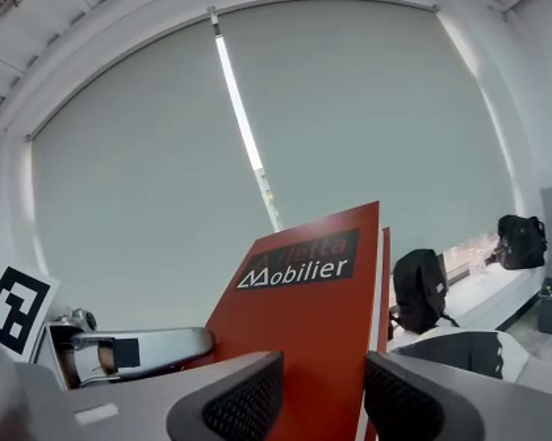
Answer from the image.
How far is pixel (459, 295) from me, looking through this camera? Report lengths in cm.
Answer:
79.2
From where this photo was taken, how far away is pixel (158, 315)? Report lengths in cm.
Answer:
98.3
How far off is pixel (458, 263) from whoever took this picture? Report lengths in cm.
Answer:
97.8
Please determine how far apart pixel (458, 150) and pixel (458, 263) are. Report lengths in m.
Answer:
0.763
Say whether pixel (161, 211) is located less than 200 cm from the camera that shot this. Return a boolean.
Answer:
true
